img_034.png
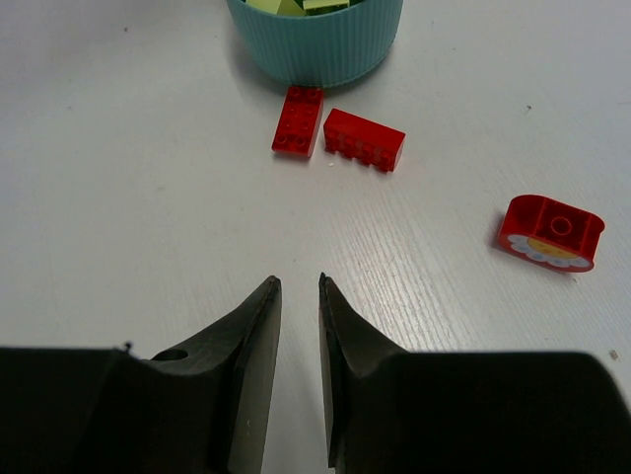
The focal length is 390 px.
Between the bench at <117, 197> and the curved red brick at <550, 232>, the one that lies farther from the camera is the bench.
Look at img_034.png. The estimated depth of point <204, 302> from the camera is 307 mm.
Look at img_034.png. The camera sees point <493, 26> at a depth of 363 mm.
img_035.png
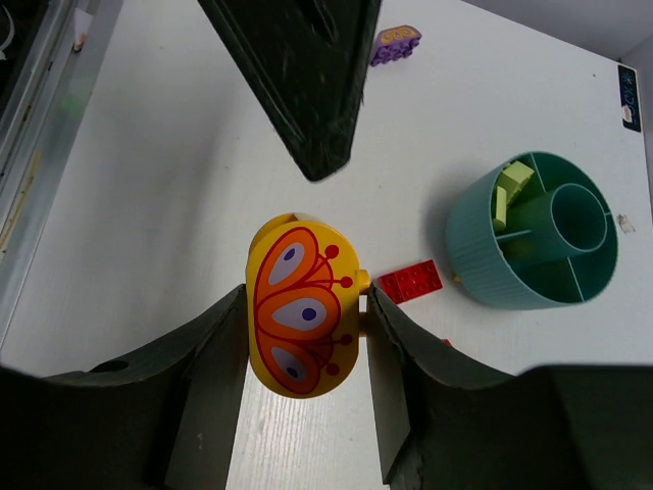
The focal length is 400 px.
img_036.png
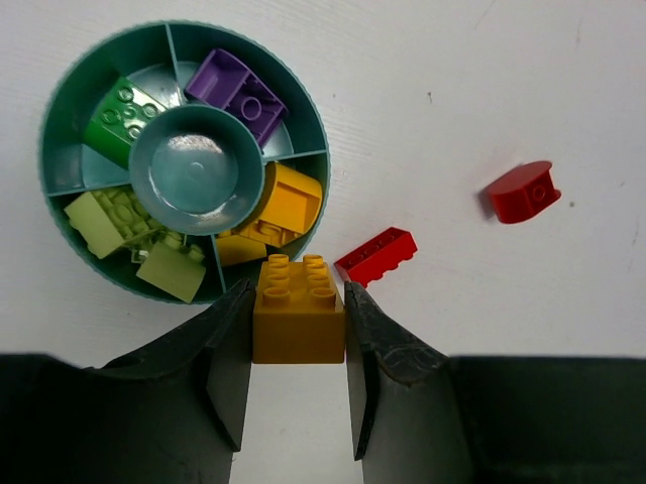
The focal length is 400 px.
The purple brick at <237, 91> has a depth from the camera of 225 mm.
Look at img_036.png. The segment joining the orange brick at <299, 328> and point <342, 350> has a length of 17 mm.
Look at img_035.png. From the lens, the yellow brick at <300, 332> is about 137 mm away.
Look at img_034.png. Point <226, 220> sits 328 mm from the camera.
